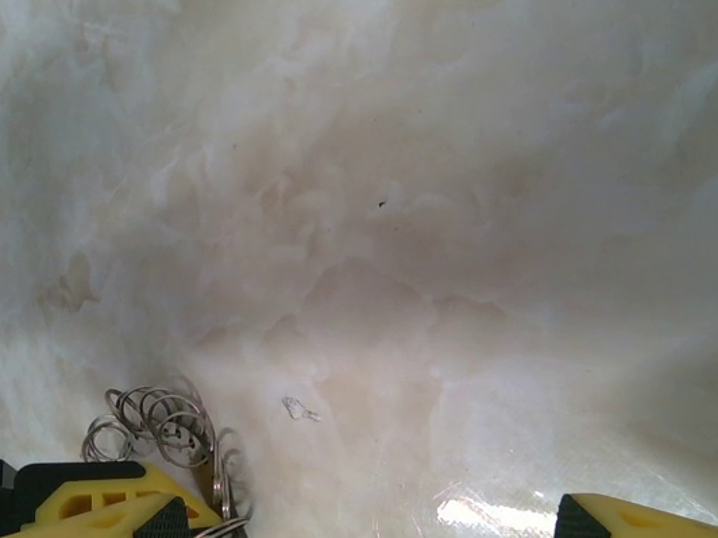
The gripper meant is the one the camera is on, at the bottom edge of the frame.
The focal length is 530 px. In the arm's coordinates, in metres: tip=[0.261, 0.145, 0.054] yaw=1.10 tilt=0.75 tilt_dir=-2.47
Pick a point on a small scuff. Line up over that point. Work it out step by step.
Small scuff: pixel (298, 411)
Spot straight below the gripper: (495, 442)
Offset right in the picture ≈ -0.068 m
Offset up in the picture ≈ -0.007 m, after correcting for the viewing angle (in raw pixels, the point is above the landing spot)
Picture right, in the arm's axes = (cos(yaw), sin(yaw)) = (cos(1.10), sin(1.10)) = (0.454, 0.891)
Picture up, in the arm's axes = (-sin(yaw), cos(yaw)) = (-0.891, 0.454)
Move = offset right × picture right + offset up × picture up = -0.068 × (0.454, 0.891) + (-0.007) × (-0.891, 0.454) = (-0.025, -0.064) m
Goal = tip + move = (0.261, 0.145) + (-0.025, -0.064) = (0.236, 0.081) m
Length of the move = √((-0.025)² + (-0.064)²) = 0.069 m
Lined up before the move (within 0.02 m)? 0.069 ≥ 0.02, so no
